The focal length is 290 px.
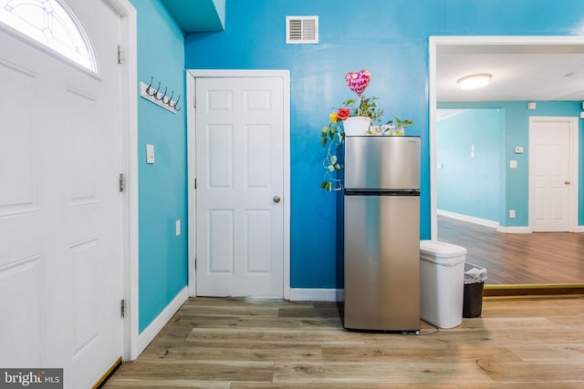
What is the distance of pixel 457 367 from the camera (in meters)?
1.68

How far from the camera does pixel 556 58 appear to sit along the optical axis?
12.0ft

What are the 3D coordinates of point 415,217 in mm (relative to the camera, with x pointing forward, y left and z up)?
(2029, -866, -160)

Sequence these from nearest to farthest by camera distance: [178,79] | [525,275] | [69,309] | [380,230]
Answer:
[69,309], [380,230], [178,79], [525,275]

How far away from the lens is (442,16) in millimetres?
2553

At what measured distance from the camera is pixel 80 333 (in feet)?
4.52

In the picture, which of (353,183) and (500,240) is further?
(500,240)

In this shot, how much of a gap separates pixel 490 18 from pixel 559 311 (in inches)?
101

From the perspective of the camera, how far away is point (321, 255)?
2.65 meters

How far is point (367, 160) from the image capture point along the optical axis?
2025 millimetres

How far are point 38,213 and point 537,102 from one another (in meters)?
7.48

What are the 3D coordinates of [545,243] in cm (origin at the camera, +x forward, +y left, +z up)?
(459, -401, -78)

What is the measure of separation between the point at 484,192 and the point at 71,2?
7118mm

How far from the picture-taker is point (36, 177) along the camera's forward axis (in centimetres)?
113

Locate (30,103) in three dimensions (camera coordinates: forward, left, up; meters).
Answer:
(1.10, 0.99, 0.35)

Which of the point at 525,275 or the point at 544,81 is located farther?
the point at 544,81

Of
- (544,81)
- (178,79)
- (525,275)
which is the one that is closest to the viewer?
(178,79)

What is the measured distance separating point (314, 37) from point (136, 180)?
1934mm

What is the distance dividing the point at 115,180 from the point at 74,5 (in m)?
0.85

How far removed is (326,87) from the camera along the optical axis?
261 cm

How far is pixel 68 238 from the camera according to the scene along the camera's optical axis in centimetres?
130

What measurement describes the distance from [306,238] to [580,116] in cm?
646

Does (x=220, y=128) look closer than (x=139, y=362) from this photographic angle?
No
